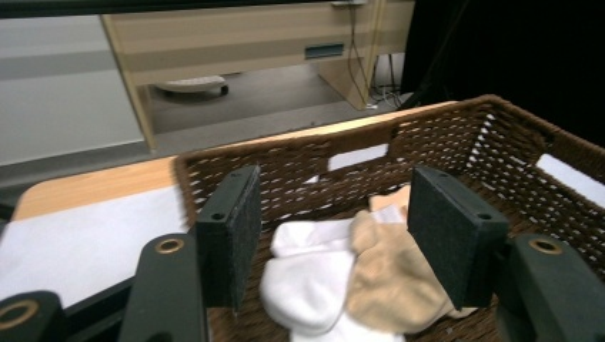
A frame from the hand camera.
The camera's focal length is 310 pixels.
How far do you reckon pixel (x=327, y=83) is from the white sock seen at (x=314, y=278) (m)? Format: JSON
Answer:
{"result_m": 2.05}
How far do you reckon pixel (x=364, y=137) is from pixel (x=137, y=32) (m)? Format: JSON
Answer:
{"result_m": 1.27}
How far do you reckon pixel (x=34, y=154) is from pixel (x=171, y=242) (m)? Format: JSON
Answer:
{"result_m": 1.70}
